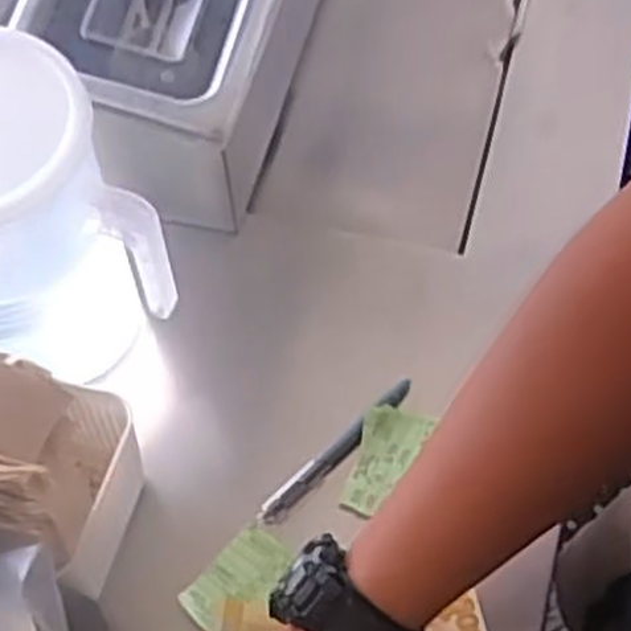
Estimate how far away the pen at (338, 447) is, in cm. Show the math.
Edge pixels: (259, 521), (410, 383)
True size parallel to the image plane ~ 13.6 cm
Size in pixels = sqrt((410 - 259)**2 + (521 - 383)**2) = 205 px
Focal length ~ 1030 px
Distance from the camera = focal length * true size / size in pixels = 1030 * 13.6 / 205 = 68.3 cm
